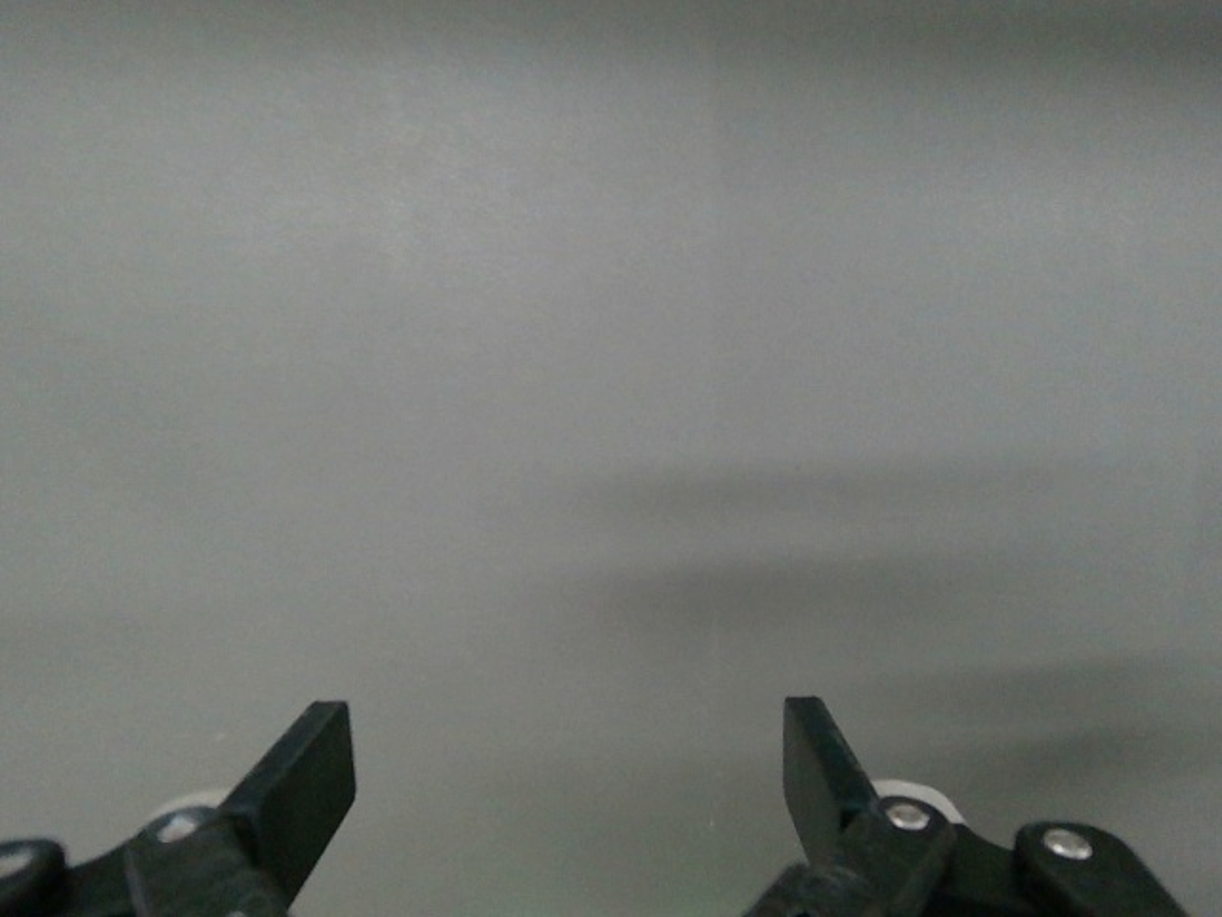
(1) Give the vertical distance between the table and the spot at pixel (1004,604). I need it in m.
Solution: It's 0.000 meters up.
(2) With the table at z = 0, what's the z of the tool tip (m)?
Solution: The drop is 0.372 meters.
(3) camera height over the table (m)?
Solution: The camera is at 0.522 meters.
